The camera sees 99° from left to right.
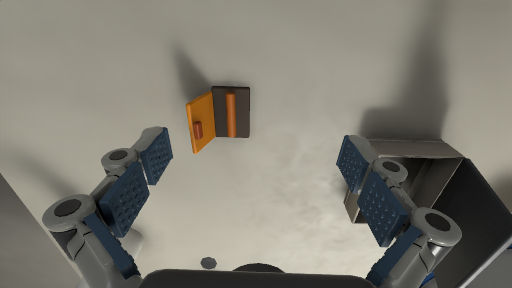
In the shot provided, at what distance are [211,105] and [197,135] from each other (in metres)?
0.039

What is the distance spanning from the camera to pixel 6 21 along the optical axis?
20.2cm

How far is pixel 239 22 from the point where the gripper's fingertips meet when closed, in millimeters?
126

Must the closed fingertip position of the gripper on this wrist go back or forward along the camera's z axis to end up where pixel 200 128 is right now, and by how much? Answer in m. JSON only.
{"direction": "forward", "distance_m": 0.067}

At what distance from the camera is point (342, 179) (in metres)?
0.295

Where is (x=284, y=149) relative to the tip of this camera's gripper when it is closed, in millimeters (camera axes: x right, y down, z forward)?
(35, 6, 132)

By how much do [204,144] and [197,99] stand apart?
5.0cm

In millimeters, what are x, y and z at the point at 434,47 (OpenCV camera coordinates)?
(167, -90, 207)

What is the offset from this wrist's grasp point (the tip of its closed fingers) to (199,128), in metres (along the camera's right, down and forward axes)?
(-0.052, -0.015, 0.065)

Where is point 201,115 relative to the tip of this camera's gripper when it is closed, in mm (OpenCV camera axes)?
(-53, -29, 75)

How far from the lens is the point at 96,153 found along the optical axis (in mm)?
280

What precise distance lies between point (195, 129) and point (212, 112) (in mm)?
36

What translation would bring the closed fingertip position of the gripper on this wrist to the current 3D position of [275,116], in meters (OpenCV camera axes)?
(0.022, -0.032, 0.108)

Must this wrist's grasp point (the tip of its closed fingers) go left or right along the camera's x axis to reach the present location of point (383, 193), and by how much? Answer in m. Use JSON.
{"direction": "right", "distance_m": 0.055}

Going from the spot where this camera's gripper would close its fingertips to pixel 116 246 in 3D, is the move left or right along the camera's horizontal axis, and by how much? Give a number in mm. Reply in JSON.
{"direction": "left", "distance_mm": 43}

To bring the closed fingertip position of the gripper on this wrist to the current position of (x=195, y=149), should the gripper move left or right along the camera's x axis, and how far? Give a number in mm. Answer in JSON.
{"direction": "left", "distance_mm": 60}

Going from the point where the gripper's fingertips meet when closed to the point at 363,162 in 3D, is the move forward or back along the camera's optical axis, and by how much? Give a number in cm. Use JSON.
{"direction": "back", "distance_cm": 2.9}

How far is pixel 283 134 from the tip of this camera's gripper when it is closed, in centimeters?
12.5

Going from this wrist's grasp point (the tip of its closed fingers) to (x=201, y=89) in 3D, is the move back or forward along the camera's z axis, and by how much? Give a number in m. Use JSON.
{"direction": "forward", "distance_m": 0.093}

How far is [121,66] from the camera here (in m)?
0.222
